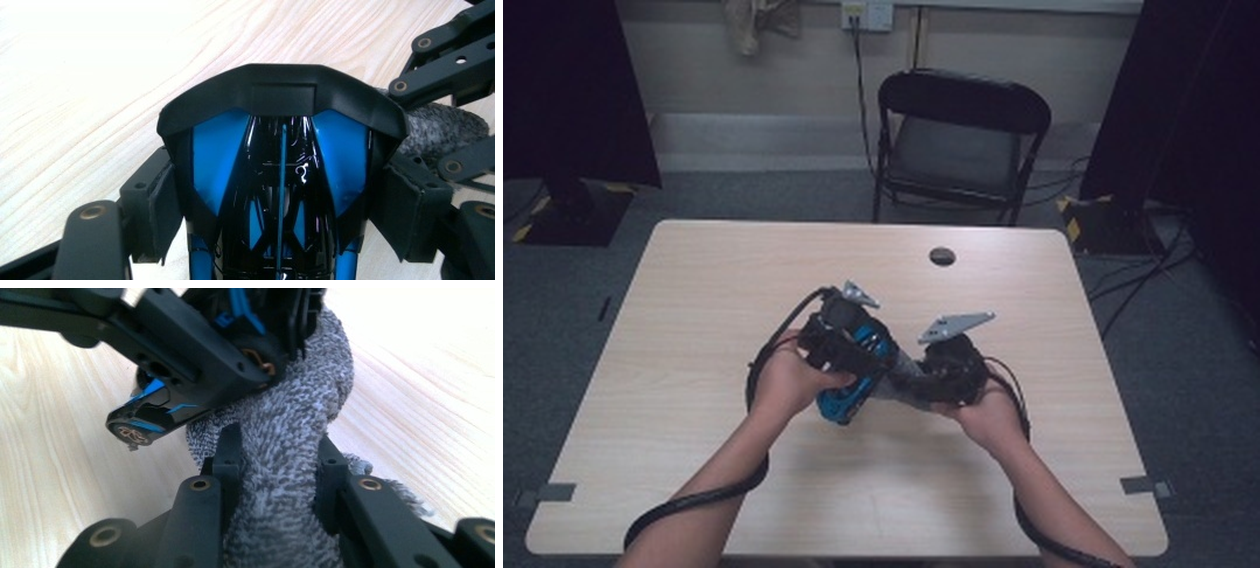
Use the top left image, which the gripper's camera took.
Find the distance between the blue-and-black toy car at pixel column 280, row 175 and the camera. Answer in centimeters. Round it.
7 cm
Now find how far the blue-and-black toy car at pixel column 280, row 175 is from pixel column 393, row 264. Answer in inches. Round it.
7 in
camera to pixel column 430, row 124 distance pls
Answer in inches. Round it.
4 in
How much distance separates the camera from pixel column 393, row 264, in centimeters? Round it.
19 cm
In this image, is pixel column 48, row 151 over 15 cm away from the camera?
yes
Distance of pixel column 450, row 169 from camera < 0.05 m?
no
